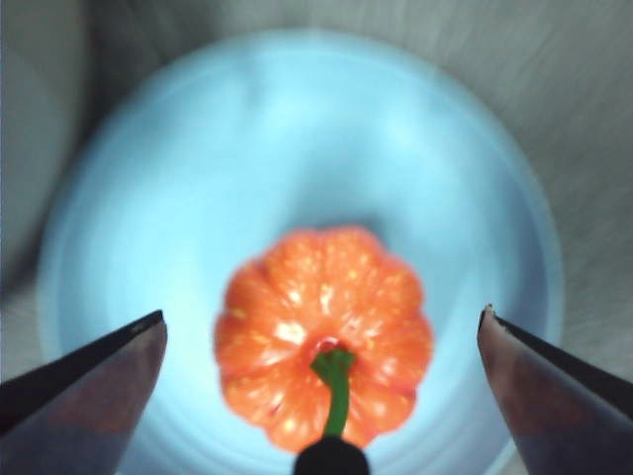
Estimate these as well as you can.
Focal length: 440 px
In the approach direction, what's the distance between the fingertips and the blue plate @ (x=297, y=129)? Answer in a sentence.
In the gripper's forward direction, the gap from the tips to the blue plate @ (x=297, y=129) measures 8.9 cm.
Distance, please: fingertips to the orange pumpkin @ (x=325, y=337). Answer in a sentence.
The orange pumpkin @ (x=325, y=337) is located 1.1 cm from the end effector's fingertips.
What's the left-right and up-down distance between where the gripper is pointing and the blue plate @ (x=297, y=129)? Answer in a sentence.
The planar move that aligns the end effector with the blue plate @ (x=297, y=129) is 1.2 cm left and 4.5 cm up.
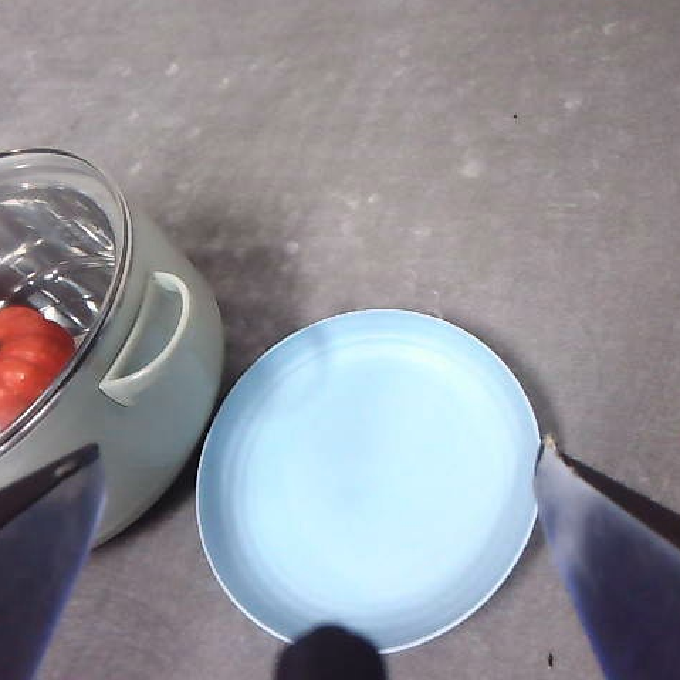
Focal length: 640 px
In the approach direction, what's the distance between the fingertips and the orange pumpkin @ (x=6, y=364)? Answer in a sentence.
In the gripper's forward direction, the gap from the tips to the orange pumpkin @ (x=6, y=364) measures 22.8 cm.
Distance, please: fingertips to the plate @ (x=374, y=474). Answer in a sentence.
The plate @ (x=374, y=474) is located 25.3 cm from the end effector's fingertips.
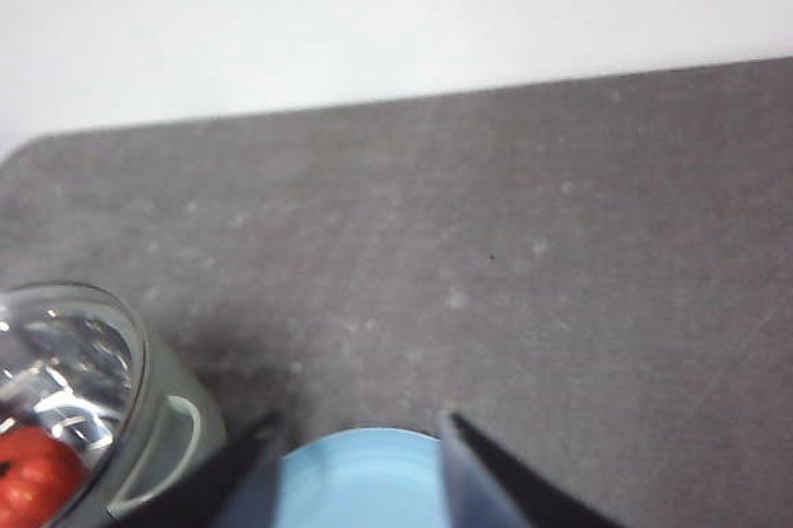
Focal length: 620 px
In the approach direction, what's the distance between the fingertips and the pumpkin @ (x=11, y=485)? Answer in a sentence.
In the gripper's forward direction, the gap from the tips to the pumpkin @ (x=11, y=485) measures 19.2 cm.
